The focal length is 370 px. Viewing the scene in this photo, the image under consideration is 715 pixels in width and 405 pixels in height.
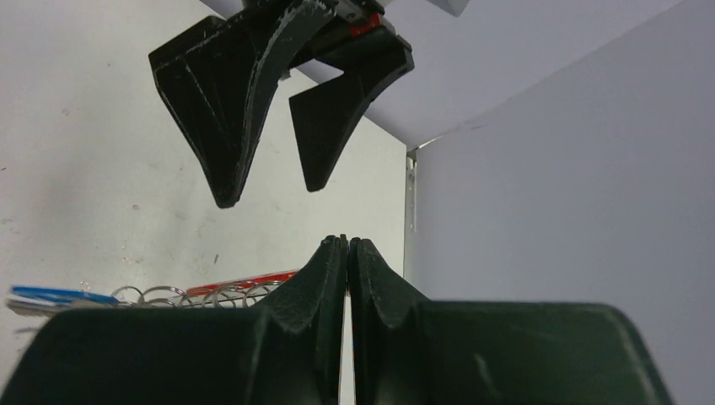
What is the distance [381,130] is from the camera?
0.807 m

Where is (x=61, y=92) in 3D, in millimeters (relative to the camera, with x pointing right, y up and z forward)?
(-328, 122, 404)

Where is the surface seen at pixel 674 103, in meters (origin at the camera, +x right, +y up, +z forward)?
(0.437, 0.135, 0.494)

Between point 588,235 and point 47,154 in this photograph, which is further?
point 588,235

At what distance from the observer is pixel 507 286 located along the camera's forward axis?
0.581 meters

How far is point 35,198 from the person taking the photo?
35.8 centimetres

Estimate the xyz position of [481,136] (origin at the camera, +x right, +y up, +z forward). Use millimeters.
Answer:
(259, 134, 746)

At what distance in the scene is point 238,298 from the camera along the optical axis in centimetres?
42.1

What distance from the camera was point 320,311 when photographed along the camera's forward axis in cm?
8.1

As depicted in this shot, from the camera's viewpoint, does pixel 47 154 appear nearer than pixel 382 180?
Yes

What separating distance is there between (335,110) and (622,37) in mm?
581

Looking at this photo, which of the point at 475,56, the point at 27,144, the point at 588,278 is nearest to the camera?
the point at 27,144

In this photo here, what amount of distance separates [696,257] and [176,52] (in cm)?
55.2

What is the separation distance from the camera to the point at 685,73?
19.62 inches

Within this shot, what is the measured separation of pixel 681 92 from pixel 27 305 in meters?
0.800

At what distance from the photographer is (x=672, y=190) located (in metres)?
0.457

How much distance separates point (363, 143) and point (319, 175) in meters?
0.476

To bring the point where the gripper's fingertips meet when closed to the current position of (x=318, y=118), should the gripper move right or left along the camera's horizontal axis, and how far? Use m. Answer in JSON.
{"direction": "left", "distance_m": 0.025}

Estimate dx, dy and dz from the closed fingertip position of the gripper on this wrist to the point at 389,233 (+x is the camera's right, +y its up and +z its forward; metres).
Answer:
(0.070, -0.043, 0.563)

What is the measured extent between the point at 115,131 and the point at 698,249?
0.693 metres

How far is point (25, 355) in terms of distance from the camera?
3.1 cm

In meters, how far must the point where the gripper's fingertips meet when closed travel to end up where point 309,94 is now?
0.168

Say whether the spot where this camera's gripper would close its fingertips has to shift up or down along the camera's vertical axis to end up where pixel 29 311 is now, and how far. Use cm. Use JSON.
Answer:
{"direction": "down", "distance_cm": 8.2}

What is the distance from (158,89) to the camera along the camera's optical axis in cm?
18.6

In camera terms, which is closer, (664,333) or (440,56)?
(664,333)

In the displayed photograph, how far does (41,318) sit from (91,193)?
0.130 m

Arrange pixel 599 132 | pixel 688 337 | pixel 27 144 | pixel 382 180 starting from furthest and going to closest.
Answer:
pixel 382 180 → pixel 599 132 → pixel 688 337 → pixel 27 144
